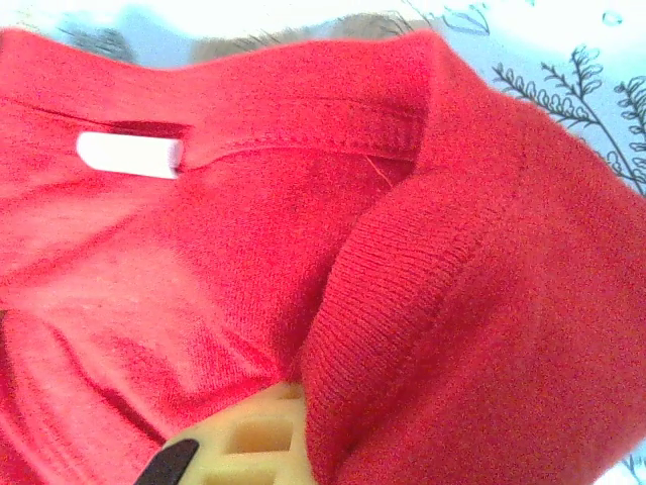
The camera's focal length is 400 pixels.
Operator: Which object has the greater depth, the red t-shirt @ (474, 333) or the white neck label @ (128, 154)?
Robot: The white neck label
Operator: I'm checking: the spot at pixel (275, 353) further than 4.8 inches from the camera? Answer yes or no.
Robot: No
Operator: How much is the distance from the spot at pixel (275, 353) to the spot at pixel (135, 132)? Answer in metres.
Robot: Approximately 0.067 metres
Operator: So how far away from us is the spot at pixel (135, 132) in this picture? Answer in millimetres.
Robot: Approximately 103 millimetres
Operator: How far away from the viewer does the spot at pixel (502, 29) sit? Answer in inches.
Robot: Approximately 3.7 inches
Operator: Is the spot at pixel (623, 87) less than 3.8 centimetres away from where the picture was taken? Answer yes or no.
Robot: No
